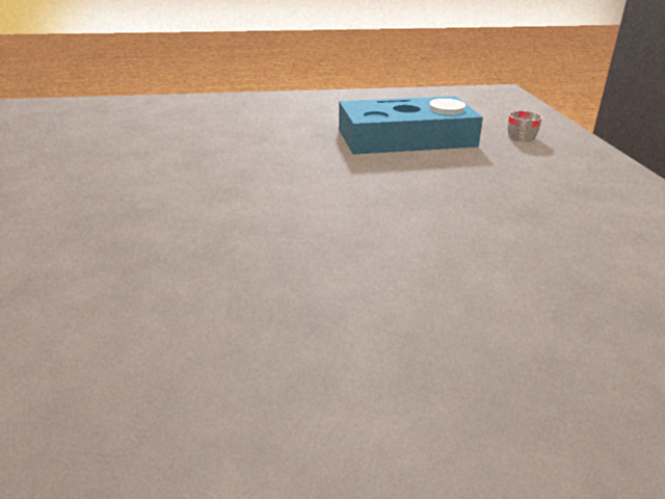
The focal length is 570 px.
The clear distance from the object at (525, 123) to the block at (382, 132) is 0.058 meters.
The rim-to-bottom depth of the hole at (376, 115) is 0.005 meters.
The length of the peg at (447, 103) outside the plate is 0.008 meters.
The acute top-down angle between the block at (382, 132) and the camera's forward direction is 80°.
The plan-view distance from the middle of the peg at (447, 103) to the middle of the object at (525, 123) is 0.123 meters.
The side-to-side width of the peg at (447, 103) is 0.052 meters.
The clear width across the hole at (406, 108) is 0.042 meters.
